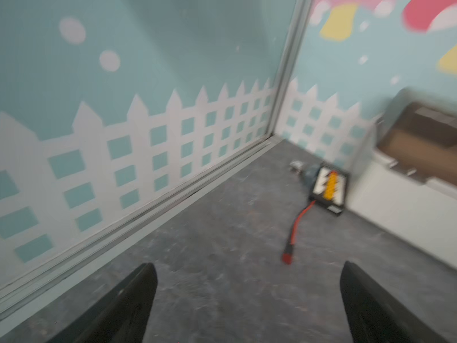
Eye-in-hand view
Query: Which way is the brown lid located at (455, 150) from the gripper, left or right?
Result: Confirmed: right.
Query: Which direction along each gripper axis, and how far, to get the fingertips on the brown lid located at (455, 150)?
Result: The gripper should go 31.1 centimeters right, 2.0 centimeters down and 20.0 centimeters forward.
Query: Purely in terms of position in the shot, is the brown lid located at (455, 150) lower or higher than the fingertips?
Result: In the shot, the brown lid located at (455, 150) appears higher than the fingertips.
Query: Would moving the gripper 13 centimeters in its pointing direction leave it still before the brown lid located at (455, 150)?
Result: yep
